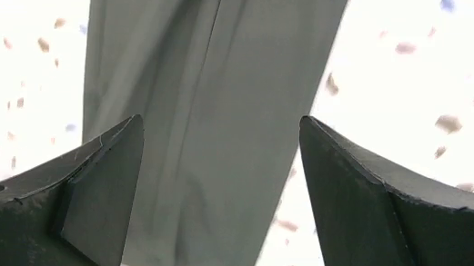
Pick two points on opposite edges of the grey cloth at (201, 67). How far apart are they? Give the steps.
Real span ≈ 21.4 cm
Edge pixels: (87, 58), (320, 78)
Span in pixels = √((320 − 87)² + (78 − 58)²) = 234 px
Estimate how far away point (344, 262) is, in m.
0.10
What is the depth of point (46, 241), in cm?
6.9
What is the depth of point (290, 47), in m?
0.30
